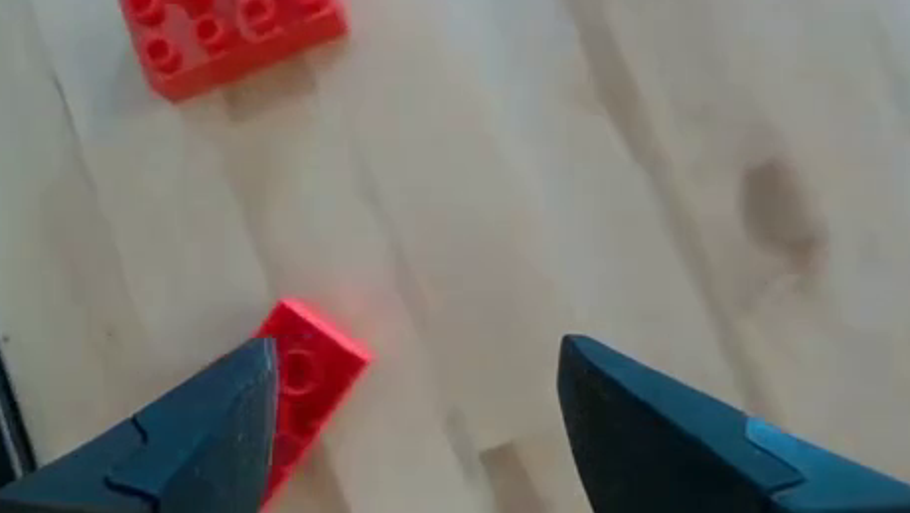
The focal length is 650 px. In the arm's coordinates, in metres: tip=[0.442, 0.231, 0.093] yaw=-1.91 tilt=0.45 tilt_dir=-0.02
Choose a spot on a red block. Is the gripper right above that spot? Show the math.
Red block: at (308, 370)
Going straight down, the gripper lands at: (445, 331)
Offset right in the picture ~ -0.038 m
Offset up in the picture ~ -0.010 m
Picture right, in the arm's axes = (cos(yaw), sin(yaw)) = (cos(-1.91), sin(-1.91)) = (-0.333, -0.943)
Picture up, in the arm's axes = (-sin(yaw), cos(yaw)) = (0.943, -0.333)
Move = offset right * picture right + offset up * picture up = -0.038 * (-0.333, -0.943) + (-0.010) * (0.943, -0.333) = (0.003, 0.039) m
Goal = tip + move = (0.442, 0.231) + (0.003, 0.039) = (0.445, 0.270) m
Distance to move = sqrt(0.003**2 + 0.039**2) = 0.039 m
Lined up (within 0.02 m)? 0.039 >= 0.02, so no
